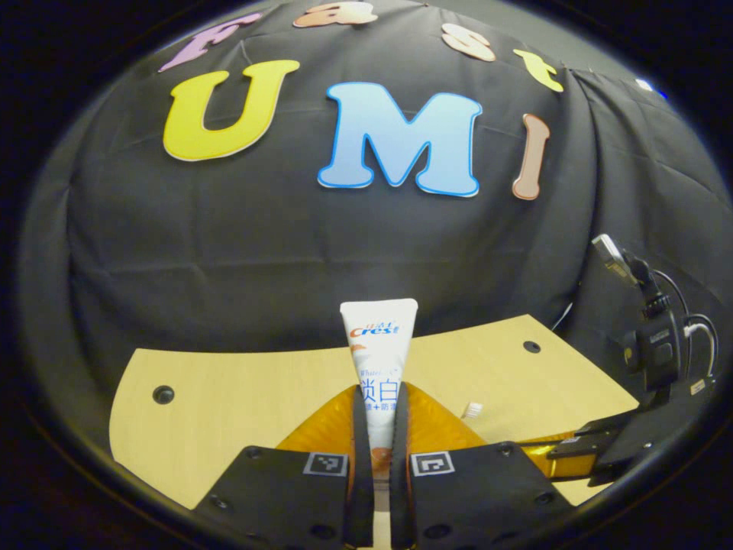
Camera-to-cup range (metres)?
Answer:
No cup visible
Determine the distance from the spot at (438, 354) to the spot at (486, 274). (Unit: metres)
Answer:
0.344
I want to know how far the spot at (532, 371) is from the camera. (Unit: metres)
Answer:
0.470
